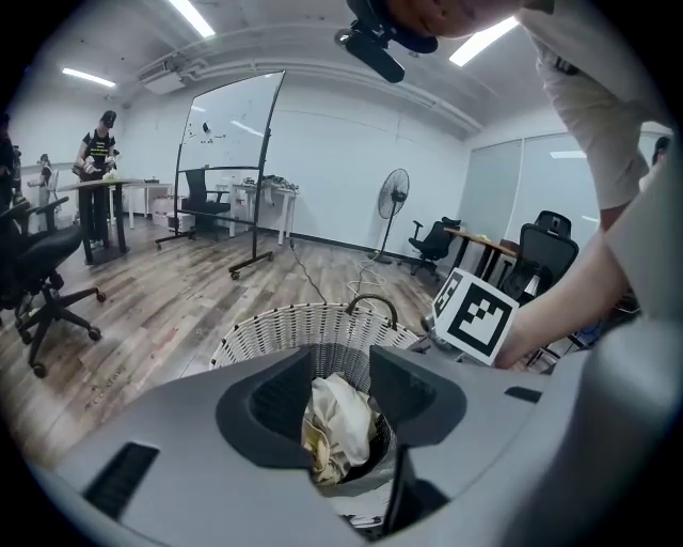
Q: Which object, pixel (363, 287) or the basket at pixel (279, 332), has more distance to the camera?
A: pixel (363, 287)
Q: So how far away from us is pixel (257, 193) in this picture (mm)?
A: 1090 mm
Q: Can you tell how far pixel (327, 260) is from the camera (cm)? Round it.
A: 195 cm
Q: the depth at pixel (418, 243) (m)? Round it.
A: 2.22 m
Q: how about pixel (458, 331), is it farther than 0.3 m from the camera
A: no
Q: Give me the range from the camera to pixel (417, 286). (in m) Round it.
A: 1.80 m
